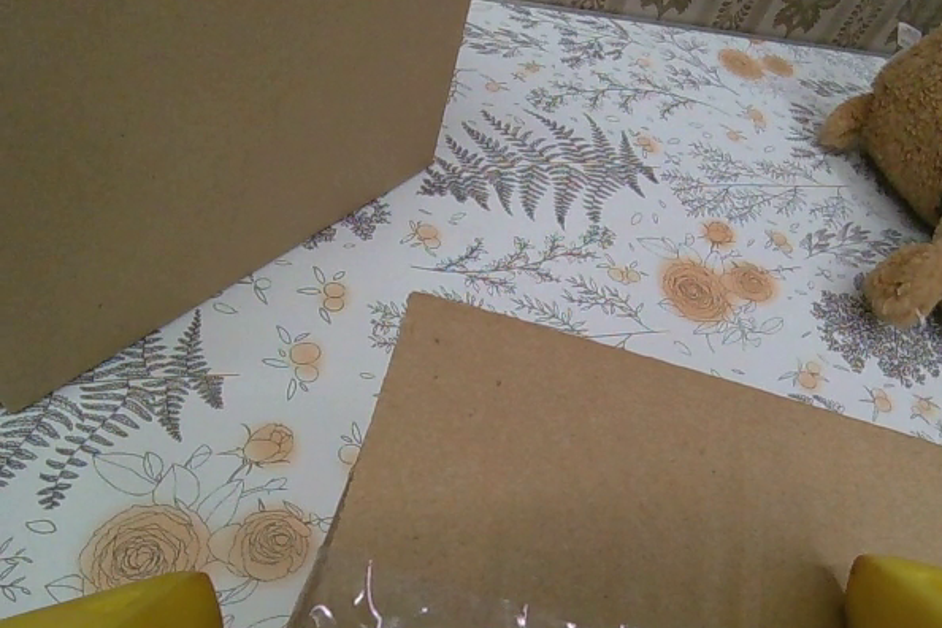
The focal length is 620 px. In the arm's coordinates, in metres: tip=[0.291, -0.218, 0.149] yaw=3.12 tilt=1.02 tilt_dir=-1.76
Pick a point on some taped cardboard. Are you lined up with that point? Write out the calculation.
Taped cardboard: at (559, 476)
Where the gripper would land if lowered vertically: (524, 596)
Gap right in the picture ≈ 0.001 m
Gap up in the picture ≈ 0.013 m
Picture right, in the arm's axes = (cos(yaw), sin(yaw)) = (cos(3.12), sin(3.12)) = (-1.000, 0.022)
Picture up, in the arm's axes = (-sin(yaw), cos(yaw)) = (-0.022, -1.000)
Move = gap right × picture right + gap up × picture up = 0.001 × (-1.000, 0.022) + 0.013 × (-0.022, -1.000) = (-0.001, -0.013) m
Target = tip + move = (0.291, -0.218) + (-0.001, -0.013) = (0.290, -0.231) m
Distance to move = √((-0.001)² + (-0.013)²) = 0.013 m
Lined up (within 0.02 m)? 0.013 < 0.02, so yes
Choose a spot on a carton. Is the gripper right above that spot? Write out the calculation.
Carton: at (187, 132)
Where the gripper would land if lowered vertically: (524, 596)
Gap right in the picture ≈ -0.094 m
Gap up in the picture ≈ 0.149 m
Picture right, in the arm's axes = (cos(yaw), sin(yaw)) = (cos(3.12), sin(3.12)) = (-1.000, 0.022)
Picture up, in the arm's axes = (-sin(yaw), cos(yaw)) = (-0.022, -1.000)
Move = gap right × picture right + gap up × picture up = -0.094 × (-1.000, 0.022) + 0.149 × (-0.022, -1.000) = (0.091, -0.151) m
Target = tip + move = (0.291, -0.218) + (0.091, -0.151) = (0.382, -0.369) m
Distance to move = √(0.091² + (-0.151)²) = 0.176 m
Lined up (within 0.02 m)? 0.176 ≥ 0.02, so no
